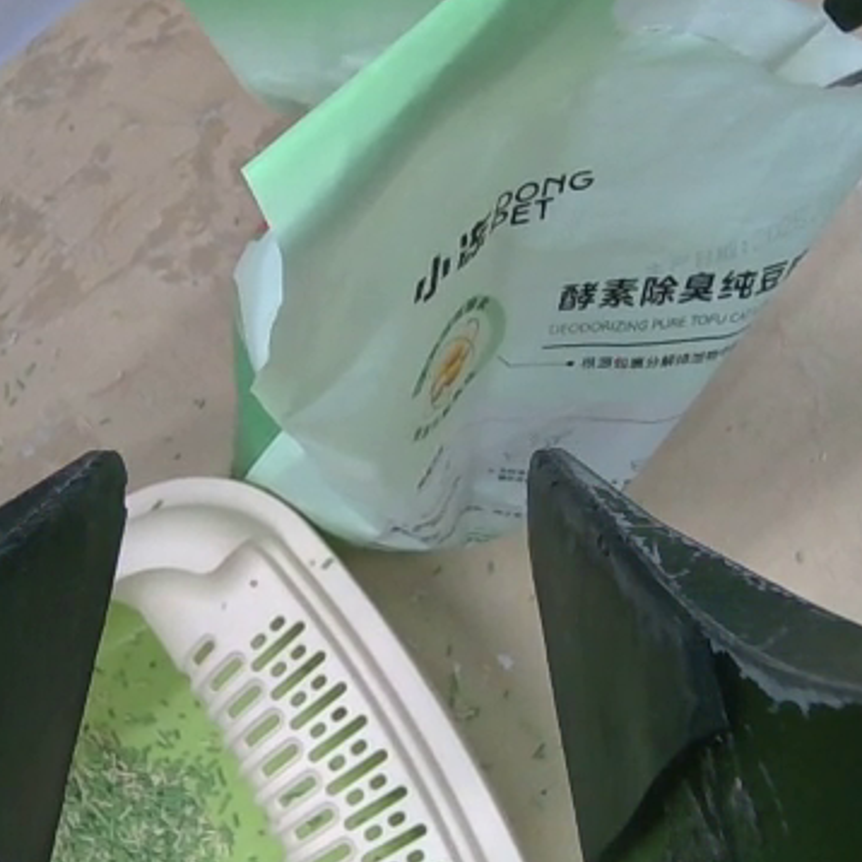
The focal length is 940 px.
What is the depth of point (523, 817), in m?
0.389
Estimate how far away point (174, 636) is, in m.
0.358
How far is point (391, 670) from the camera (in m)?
0.341
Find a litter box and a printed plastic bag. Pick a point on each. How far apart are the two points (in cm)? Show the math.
Litter box: pixel (367, 786), depth ≈ 32.1 cm
Printed plastic bag: pixel (552, 174), depth ≈ 24.6 cm
Difference across the image ≈ 20.5 cm
Depth difference = 32.1 - 24.6 = 7.5 cm
Total distance = sqrt(difference across the image^2 + depth difference^2) = sqrt(20.5^2 + 7.5^2) = 21.8 cm
